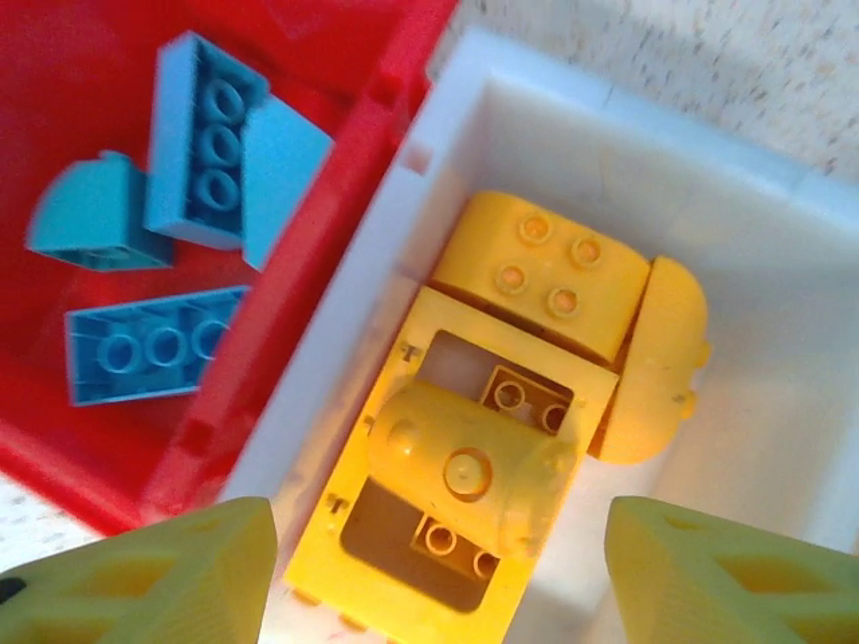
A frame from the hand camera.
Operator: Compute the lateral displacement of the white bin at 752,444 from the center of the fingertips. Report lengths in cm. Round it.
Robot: That's 8cm to the right.
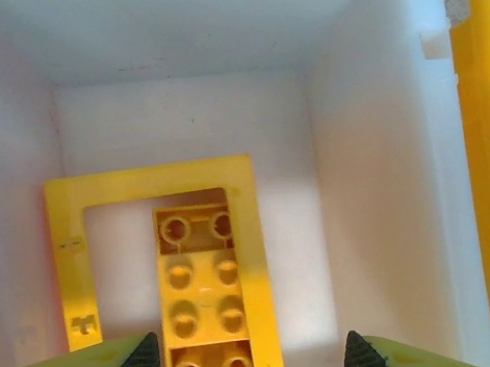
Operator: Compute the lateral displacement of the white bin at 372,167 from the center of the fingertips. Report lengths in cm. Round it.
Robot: That's 3cm to the right.
